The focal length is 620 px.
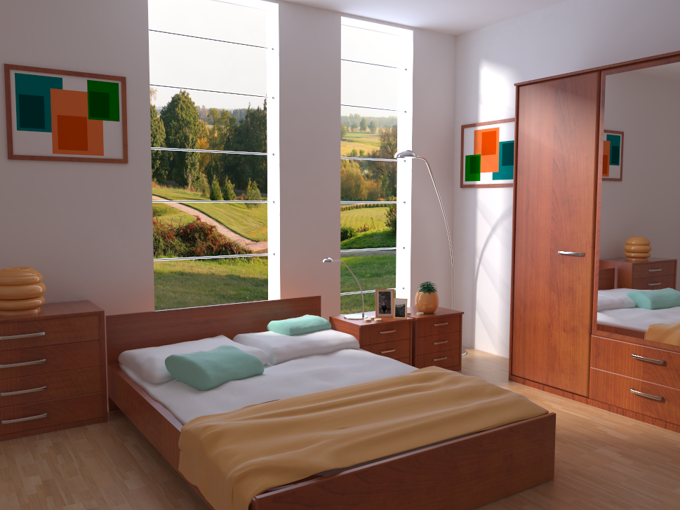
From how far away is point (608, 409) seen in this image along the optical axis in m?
3.62

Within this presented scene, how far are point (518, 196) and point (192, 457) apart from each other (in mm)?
2701

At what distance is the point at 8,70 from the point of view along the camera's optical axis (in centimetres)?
341

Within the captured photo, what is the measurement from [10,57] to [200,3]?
9.91 ft

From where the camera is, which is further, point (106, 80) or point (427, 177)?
point (427, 177)

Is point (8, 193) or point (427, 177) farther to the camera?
point (427, 177)

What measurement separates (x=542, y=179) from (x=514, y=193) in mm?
244

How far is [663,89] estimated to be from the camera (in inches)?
128

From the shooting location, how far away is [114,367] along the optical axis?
351cm

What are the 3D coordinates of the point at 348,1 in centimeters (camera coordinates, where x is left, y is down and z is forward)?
(-6, -175, 430)

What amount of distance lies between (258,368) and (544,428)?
1432mm

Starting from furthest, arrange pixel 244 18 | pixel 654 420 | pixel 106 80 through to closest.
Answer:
pixel 244 18 → pixel 106 80 → pixel 654 420

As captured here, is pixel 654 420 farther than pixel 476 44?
No

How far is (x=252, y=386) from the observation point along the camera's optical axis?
301cm

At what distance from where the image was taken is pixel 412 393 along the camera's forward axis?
2876mm

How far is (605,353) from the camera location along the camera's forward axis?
143 inches

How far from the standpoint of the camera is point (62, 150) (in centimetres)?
359

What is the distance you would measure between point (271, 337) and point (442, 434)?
155 centimetres

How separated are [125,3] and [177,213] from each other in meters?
2.65

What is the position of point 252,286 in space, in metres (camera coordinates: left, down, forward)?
(0.92, 0.33, 6.53)

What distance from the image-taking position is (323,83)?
450 centimetres

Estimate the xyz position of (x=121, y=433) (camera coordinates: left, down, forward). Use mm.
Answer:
(1143, 933, 3275)

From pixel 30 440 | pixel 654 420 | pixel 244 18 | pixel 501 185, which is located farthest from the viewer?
pixel 244 18
